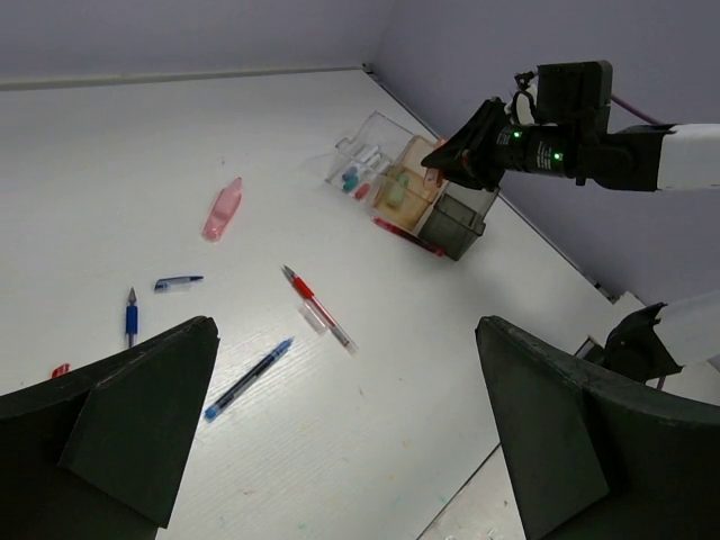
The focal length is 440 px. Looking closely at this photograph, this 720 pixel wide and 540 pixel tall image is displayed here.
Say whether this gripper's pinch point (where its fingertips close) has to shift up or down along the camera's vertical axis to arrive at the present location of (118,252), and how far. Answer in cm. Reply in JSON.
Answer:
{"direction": "up", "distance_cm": 4.1}

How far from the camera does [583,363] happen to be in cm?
9.8

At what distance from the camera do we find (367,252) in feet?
1.982

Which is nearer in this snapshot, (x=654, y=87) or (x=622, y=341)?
(x=622, y=341)

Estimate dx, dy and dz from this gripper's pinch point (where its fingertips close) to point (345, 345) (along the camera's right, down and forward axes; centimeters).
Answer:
(-1.4, 6.2, 34.6)

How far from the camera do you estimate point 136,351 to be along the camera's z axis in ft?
0.355

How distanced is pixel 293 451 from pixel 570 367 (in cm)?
35.7

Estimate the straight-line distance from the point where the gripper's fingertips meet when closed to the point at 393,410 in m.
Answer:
0.345

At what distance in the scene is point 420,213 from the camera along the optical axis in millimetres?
629

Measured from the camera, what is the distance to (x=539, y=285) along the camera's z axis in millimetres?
706

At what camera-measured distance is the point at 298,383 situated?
1.468ft

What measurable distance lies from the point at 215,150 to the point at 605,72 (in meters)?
0.482

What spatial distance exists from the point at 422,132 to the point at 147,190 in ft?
1.795

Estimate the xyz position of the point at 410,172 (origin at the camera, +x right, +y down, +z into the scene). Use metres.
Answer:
(0.077, -0.170, 0.721)

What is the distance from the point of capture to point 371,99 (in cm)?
88.3

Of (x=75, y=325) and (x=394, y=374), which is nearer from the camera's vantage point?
(x=75, y=325)

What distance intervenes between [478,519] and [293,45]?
32.74 inches

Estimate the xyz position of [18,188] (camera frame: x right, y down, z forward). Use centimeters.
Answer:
(-36.6, -9.3, 46.3)

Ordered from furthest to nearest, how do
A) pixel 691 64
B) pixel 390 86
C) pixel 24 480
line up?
pixel 390 86
pixel 691 64
pixel 24 480

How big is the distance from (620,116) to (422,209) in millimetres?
376

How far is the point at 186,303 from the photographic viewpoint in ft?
1.491

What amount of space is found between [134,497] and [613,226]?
84.0 cm

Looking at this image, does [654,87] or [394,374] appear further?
[654,87]

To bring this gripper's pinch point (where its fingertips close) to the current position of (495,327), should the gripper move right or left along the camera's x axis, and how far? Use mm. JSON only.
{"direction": "right", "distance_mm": 46}

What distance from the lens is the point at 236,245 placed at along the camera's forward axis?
0.526 meters

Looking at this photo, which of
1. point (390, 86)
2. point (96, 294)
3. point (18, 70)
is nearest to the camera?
point (96, 294)

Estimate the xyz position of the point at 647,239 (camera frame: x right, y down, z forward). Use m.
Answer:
(0.479, -0.063, 0.736)
